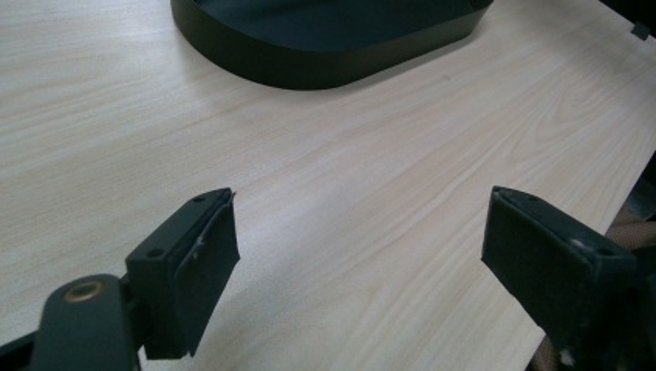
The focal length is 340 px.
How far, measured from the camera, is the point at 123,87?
0.572ft

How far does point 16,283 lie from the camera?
11.9 centimetres

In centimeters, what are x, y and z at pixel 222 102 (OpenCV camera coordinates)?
(-5.9, -4.6, 18.7)

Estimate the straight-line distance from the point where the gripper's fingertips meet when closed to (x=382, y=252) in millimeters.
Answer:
60

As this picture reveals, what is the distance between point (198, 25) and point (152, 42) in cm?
3.2

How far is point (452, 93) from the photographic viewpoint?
25.1 centimetres

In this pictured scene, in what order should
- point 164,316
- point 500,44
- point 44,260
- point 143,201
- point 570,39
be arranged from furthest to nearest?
point 570,39 → point 500,44 → point 143,201 → point 44,260 → point 164,316

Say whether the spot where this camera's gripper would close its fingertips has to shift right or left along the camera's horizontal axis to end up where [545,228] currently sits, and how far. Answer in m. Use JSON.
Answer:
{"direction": "right", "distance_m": 0.039}

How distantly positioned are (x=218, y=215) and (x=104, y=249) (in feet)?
0.262

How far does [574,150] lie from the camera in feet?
0.837

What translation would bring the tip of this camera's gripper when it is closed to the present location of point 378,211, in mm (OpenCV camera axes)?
(17, 6, 64)

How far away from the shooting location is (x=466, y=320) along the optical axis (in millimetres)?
158

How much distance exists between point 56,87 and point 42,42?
33 millimetres

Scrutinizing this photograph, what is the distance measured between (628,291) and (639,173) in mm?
275

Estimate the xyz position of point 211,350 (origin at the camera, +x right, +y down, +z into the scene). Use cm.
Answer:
(-4.4, 6.1, 12.4)

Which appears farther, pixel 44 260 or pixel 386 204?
pixel 386 204

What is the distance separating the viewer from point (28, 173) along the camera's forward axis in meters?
0.140

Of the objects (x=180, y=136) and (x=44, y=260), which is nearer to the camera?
(x=44, y=260)

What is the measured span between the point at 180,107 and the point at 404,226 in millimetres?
134

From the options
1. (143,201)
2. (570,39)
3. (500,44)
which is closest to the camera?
(143,201)

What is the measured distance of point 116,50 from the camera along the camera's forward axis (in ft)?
0.609

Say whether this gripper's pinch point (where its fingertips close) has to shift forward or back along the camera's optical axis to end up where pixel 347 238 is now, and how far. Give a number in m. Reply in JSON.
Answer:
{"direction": "forward", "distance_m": 0.051}

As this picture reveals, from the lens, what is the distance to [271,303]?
13.9cm

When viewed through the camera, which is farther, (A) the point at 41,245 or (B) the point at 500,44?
(B) the point at 500,44

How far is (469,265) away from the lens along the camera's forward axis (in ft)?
0.572

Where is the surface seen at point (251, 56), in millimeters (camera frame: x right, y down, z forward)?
(-43, -72, 187)

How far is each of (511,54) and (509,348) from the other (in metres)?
0.264
